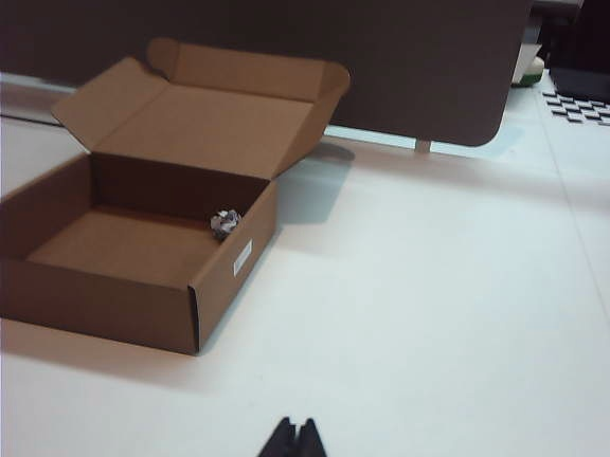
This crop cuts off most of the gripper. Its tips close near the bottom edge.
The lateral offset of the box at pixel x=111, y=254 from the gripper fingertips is 216 mm left.
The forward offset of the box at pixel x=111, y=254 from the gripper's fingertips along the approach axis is 319 mm.
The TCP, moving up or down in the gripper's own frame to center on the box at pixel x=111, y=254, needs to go 157 mm down.
